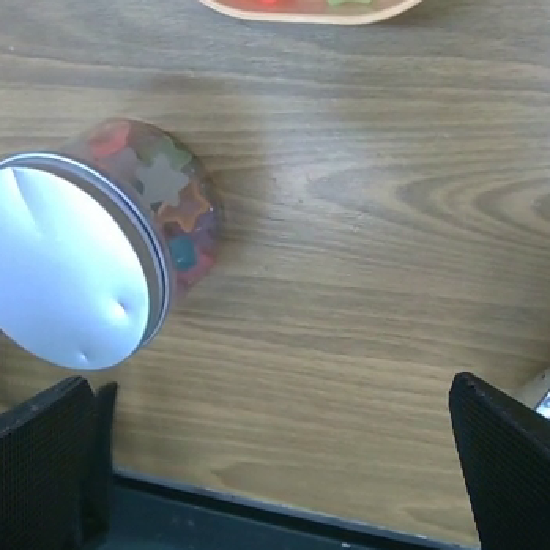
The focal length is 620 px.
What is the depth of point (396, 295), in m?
0.265
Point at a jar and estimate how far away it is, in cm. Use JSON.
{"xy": [84, 235], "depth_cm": 21.0}
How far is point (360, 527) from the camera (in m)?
0.337
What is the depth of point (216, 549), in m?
0.379
